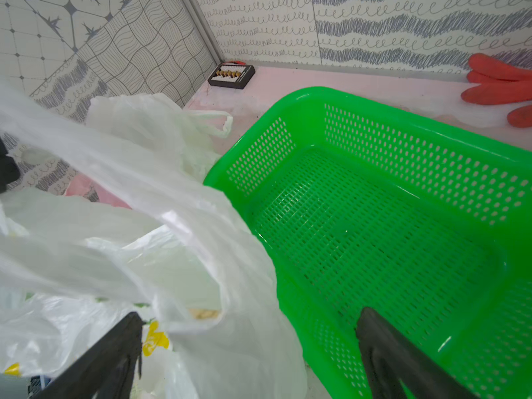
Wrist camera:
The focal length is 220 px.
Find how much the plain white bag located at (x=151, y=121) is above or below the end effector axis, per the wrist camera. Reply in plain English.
Roughly 37 mm up.
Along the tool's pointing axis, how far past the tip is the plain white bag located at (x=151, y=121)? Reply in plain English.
247 mm ahead.
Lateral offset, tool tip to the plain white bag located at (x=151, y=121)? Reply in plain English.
About 130 mm to the left.
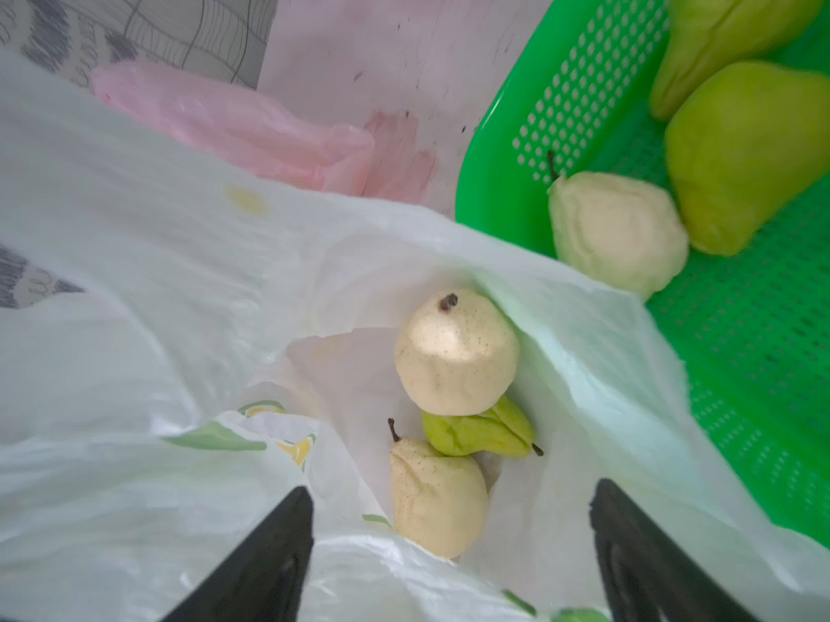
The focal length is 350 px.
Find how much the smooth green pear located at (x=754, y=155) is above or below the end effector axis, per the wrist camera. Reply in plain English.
Roughly 73 mm up.
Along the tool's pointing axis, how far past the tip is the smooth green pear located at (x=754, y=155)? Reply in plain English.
114 mm ahead.
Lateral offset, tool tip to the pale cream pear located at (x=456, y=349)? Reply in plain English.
About 3 mm to the right.
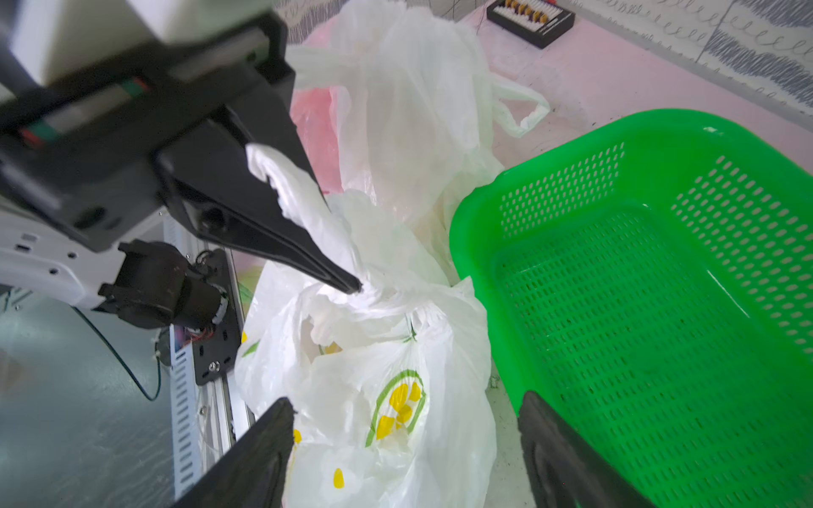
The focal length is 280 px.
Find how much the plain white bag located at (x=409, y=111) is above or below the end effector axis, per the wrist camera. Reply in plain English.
Roughly 78 mm up.
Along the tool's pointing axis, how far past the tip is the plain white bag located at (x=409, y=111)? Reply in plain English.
176 mm ahead.
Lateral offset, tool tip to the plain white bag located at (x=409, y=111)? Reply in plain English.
About 3 mm to the right.
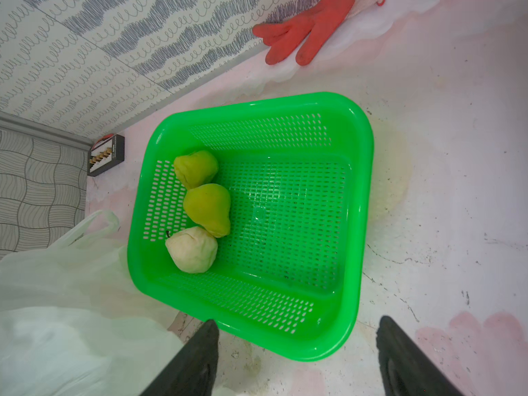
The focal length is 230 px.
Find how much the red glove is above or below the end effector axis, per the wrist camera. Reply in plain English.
Roughly 152 mm up.
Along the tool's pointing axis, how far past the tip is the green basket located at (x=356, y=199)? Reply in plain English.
135 mm ahead.
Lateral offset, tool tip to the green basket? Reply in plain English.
About 57 mm to the right.
